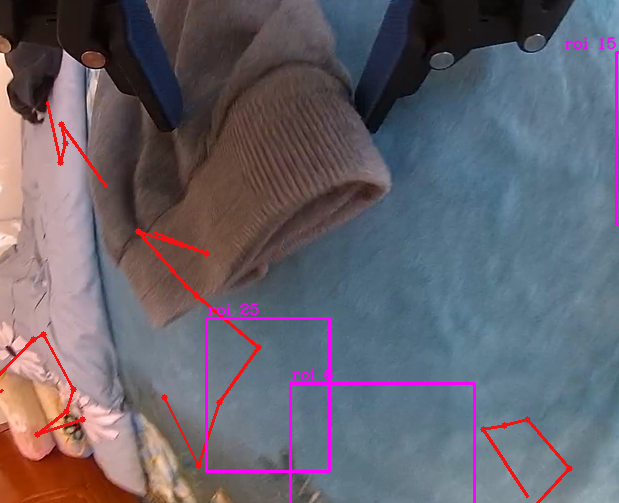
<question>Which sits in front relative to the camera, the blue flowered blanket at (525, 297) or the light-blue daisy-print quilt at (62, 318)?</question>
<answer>blue flowered blanket</answer>
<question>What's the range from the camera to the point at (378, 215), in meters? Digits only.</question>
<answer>0.122</answer>
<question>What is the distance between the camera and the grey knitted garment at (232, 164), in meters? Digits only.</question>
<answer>0.102</answer>
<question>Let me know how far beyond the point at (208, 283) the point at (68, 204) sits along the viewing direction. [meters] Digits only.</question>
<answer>0.243</answer>
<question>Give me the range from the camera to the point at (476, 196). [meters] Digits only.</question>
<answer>0.097</answer>
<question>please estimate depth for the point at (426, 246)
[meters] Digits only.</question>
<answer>0.111</answer>
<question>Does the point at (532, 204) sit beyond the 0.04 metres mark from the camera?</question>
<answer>Yes</answer>
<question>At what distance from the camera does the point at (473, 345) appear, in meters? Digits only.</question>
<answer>0.104</answer>
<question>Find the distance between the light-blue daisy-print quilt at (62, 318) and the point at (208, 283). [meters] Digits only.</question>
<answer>0.402</answer>
